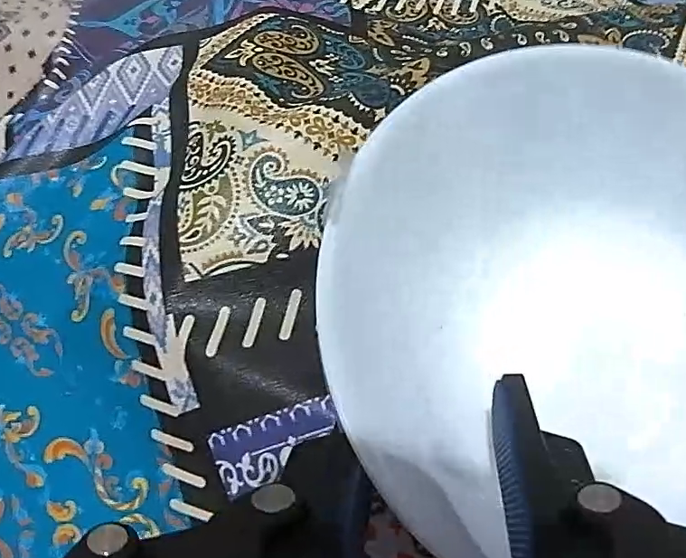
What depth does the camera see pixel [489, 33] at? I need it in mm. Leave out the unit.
238
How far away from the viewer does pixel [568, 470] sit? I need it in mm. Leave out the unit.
83
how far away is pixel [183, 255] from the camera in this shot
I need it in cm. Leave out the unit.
15.3
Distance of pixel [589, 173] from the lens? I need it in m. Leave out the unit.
0.146
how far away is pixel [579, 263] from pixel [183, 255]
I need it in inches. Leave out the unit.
4.5
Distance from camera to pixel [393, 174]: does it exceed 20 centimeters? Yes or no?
No
